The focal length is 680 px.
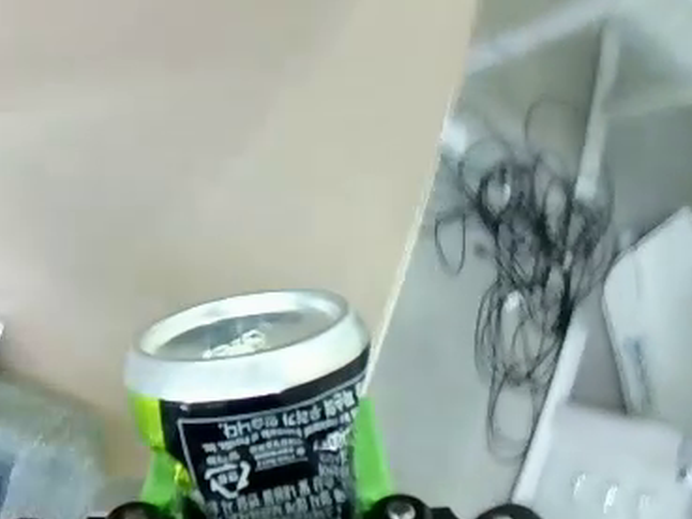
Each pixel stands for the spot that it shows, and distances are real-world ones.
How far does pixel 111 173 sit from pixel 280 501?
0.23m

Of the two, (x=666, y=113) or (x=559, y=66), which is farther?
(x=666, y=113)

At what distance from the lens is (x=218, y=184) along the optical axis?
33.0cm

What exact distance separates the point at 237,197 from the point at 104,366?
107 mm

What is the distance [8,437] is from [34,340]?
3.39 inches

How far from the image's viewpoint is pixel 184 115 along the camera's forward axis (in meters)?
0.32

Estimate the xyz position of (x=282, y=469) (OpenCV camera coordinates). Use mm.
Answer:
(-11, 38, 117)

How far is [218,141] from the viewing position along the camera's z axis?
33.0 centimetres

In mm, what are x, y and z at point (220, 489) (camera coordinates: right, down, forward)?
(-22, 42, 115)

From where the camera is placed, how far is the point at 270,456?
0.12 m

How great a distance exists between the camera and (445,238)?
138.8 centimetres

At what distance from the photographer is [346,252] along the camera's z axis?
0.36 metres

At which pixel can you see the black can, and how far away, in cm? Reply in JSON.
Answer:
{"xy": [259, 471], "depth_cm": 11.6}

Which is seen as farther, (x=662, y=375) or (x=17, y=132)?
(x=662, y=375)

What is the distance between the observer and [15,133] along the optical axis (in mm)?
289

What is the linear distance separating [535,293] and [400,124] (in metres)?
1.19

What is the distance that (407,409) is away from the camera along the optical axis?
1352 millimetres

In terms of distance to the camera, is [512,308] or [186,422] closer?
[186,422]
